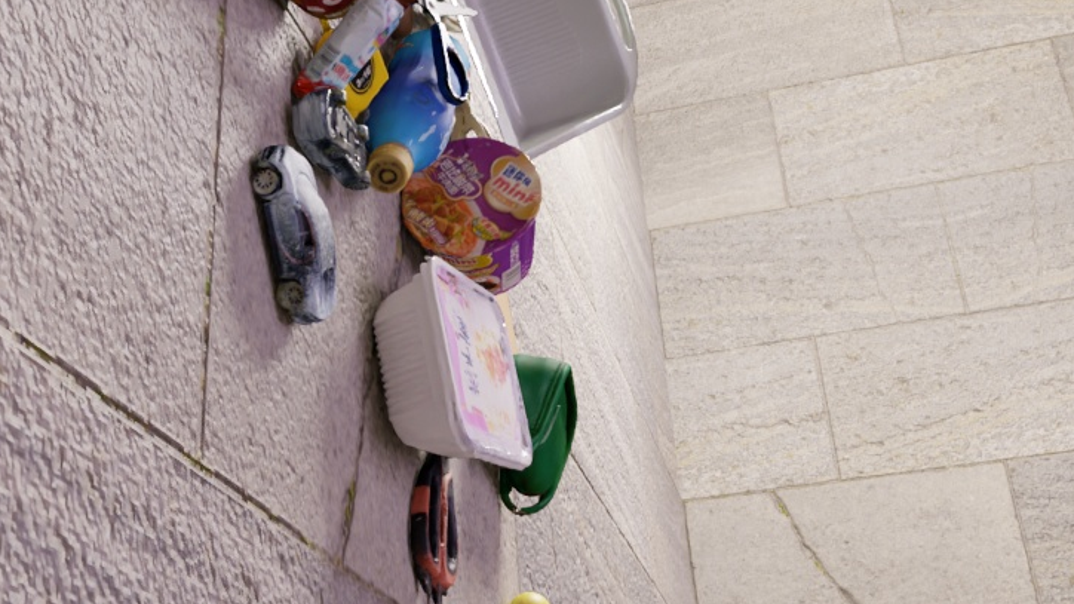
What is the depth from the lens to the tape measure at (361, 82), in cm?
91.9
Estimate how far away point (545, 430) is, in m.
1.174
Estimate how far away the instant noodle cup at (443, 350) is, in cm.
97.5
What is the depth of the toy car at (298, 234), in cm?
78.0
